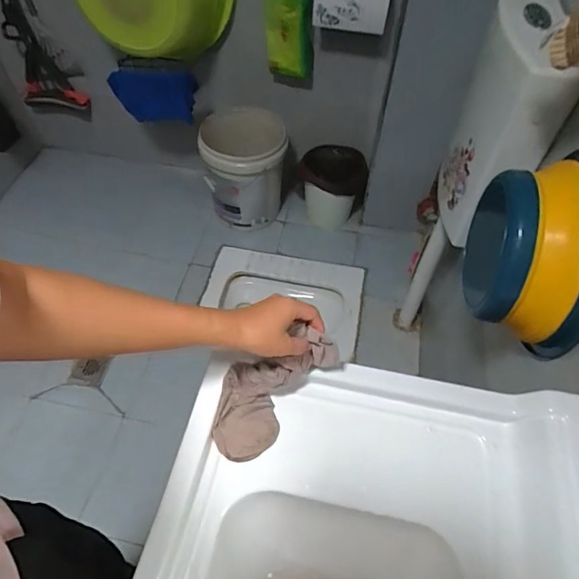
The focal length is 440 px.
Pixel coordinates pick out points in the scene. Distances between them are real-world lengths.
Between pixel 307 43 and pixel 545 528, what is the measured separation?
4.750 feet

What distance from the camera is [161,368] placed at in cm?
140.3

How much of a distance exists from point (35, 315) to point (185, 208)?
152.6 centimetres

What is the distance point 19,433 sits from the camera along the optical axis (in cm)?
123.6

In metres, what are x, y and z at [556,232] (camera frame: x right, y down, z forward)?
(0.329, -0.071, 0.545)

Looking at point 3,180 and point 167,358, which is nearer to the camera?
point 167,358

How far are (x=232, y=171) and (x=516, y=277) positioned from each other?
1174 millimetres

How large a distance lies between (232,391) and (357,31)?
4.292 ft

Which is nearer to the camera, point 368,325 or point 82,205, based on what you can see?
point 368,325

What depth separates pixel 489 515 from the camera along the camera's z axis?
0.490 metres

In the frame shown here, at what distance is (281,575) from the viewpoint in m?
0.495

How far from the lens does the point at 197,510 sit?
488 millimetres

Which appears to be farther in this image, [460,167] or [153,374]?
[153,374]

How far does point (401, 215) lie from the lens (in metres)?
1.788

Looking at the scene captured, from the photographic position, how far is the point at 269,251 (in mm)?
1740

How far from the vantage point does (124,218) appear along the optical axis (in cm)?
181.2

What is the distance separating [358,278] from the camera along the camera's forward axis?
166.1 cm

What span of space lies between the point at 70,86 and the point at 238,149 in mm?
709

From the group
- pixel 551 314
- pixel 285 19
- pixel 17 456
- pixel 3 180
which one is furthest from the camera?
pixel 3 180

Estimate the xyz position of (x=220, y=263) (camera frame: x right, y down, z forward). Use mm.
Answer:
(-269, -103, 1713)

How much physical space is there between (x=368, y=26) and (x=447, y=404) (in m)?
1.295

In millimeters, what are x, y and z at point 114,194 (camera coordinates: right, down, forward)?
(-707, -384, 1789)

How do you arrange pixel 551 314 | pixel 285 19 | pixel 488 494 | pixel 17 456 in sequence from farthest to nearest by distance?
pixel 285 19, pixel 17 456, pixel 551 314, pixel 488 494
